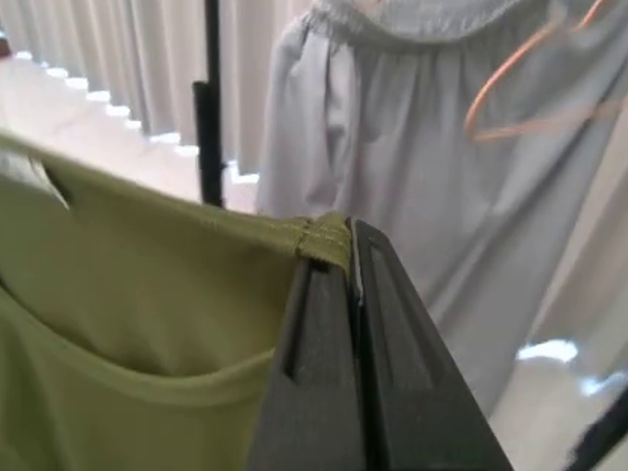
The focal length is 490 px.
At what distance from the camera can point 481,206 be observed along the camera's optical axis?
613 millimetres

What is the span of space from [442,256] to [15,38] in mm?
2898

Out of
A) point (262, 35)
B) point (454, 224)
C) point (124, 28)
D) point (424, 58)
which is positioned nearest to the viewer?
point (424, 58)

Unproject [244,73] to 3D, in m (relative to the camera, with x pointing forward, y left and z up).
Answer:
(1.629, 0.232, 0.539)

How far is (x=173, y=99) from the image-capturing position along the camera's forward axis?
6.405ft

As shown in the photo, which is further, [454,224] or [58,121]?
[58,121]

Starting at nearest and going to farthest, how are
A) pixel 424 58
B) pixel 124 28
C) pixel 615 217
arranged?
pixel 424 58, pixel 615 217, pixel 124 28

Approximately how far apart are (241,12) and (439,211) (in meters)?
1.184

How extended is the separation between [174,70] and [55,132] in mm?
660

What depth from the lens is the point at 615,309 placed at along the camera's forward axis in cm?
116.5

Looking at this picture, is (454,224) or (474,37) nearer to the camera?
(474,37)

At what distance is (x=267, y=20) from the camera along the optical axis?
58.64 inches

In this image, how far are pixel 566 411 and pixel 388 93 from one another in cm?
105.8

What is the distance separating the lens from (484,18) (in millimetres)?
473

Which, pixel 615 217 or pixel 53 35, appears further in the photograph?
pixel 53 35

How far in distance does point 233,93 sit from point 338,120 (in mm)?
1293

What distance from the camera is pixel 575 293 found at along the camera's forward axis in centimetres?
118.7

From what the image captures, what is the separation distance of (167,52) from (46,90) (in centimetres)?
90.4

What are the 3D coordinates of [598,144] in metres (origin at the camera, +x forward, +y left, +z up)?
(0.589, -0.339, 0.108)

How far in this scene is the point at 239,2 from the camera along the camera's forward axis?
1493mm

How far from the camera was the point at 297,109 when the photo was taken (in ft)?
1.565

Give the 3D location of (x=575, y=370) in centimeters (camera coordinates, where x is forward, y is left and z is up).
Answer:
(127.6, -68.5, -35.3)

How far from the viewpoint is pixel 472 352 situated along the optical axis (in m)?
0.792
